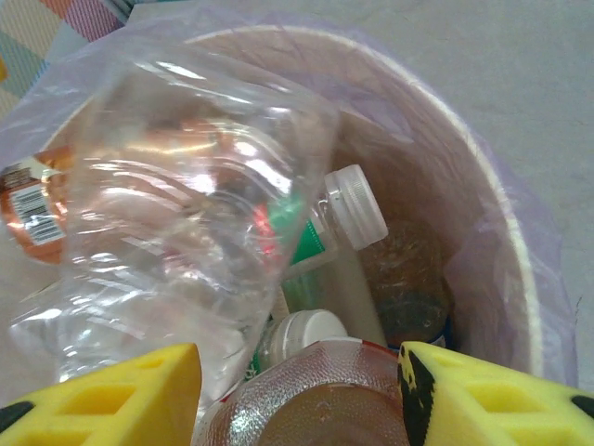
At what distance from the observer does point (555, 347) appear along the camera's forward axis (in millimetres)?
93

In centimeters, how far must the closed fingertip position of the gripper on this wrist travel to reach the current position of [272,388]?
1.0

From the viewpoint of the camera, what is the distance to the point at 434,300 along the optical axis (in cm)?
24.0

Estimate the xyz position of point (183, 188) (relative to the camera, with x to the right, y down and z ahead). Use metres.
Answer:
(-0.052, -0.017, 0.172)

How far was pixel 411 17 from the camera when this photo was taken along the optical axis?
0.490 metres

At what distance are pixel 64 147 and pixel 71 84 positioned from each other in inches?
1.34

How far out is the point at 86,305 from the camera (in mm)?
171

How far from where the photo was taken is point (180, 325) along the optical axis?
0.536 feet

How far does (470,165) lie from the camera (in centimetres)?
12.7

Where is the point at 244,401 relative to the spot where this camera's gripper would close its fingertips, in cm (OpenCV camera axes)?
(-1.4, 1.1, 0.2)

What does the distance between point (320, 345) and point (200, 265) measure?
0.083m

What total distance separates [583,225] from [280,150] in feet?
1.110

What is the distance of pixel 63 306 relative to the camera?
0.573 feet

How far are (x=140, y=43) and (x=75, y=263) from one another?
11.5 cm

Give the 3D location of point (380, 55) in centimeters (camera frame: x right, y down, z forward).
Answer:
(3.5, -6.7, 14.3)

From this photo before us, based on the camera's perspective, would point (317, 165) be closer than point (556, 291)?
No

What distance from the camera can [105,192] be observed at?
173mm

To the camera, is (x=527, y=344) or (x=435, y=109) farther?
(x=435, y=109)

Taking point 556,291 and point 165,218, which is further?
point 165,218

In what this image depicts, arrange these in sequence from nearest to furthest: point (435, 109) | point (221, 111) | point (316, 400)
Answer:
point (316, 400), point (435, 109), point (221, 111)

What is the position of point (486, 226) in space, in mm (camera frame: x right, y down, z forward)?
(67, 1, 124)

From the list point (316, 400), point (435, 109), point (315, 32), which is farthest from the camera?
point (315, 32)

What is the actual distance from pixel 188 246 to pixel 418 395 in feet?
0.390

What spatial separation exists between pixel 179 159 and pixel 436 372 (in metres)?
0.145

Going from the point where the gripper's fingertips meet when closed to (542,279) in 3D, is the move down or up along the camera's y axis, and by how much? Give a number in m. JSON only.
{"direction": "up", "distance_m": 0.020}

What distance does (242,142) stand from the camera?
0.581 feet

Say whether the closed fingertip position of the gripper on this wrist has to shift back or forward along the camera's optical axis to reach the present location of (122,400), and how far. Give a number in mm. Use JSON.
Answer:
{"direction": "back", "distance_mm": 22}
